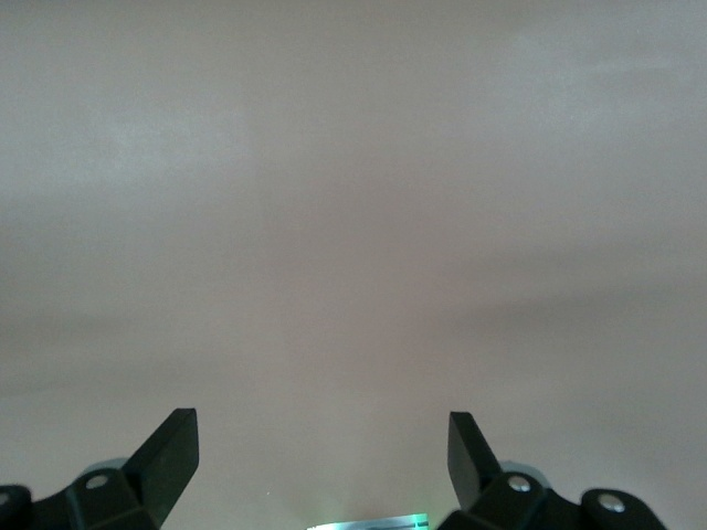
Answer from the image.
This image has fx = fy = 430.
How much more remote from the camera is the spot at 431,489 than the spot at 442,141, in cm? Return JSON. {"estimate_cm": 10}
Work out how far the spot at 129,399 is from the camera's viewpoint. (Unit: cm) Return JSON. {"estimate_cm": 63}
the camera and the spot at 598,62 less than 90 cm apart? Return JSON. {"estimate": true}
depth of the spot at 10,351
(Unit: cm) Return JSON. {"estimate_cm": 61}
